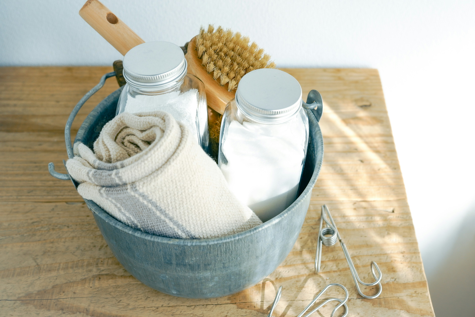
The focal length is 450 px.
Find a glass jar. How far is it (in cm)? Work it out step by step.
Position in the image: (265, 141)
Edge pixels: (262, 219), (268, 68)
Span in the image = √((268 − 262)² + (219 − 68)²) = 151 px
True span ≈ 14.5 cm
Depth = focal length × true span / span in the image = 450 × 14.5 / 151 = 43.2 cm
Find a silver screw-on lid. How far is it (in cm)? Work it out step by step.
Position in the image: (269, 95)
Edge pixels: (236, 92), (301, 98)
Span in the image = √((301 − 236)² + (98 − 92)²) = 65 px
True span ≈ 5.9 cm
Depth = focal length × true span / span in the image = 450 × 5.9 / 65 = 40.8 cm
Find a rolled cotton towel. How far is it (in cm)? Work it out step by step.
Position in the image: (157, 179)
Edge pixels: (74, 144), (255, 225)
Span in the image = √((255 − 74)² + (225 − 144)²) = 198 px
True span ≈ 16.7 cm
Depth = focal length × true span / span in the image = 450 × 16.7 / 198 = 38.0 cm
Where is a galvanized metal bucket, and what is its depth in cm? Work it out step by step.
Position in the image: (199, 255)
Edge pixels: (51, 173), (289, 251)
Span in the image = √((289 − 51)² + (251 − 173)²) = 250 px
True span ≈ 23.4 cm
Depth = focal length × true span / span in the image = 450 × 23.4 / 250 = 42.1 cm
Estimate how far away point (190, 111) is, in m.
0.460
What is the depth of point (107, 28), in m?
0.505
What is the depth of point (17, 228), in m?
0.547
